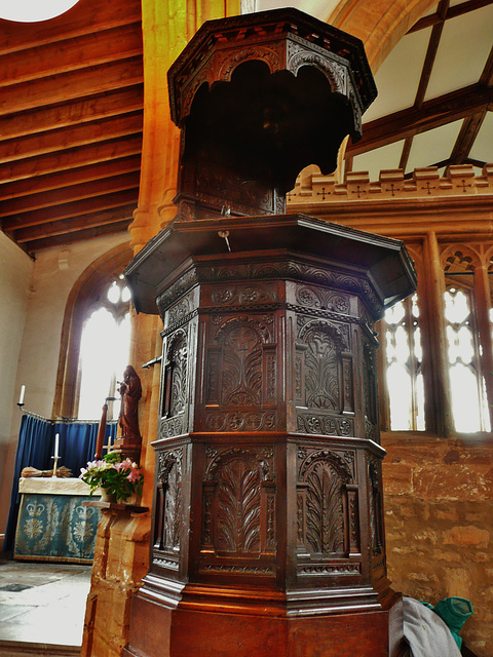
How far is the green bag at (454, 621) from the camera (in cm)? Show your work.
Edges: (421, 601), (461, 650)
Physical size ≈ 35.5 cm
Size in the image = √((461 - 421)² + (650 - 601)²) = 63 px
Focal length ≈ 560 px
Depth = focal length · physical size / size in the image = 560 · 35.5 / 63 = 315.6 cm
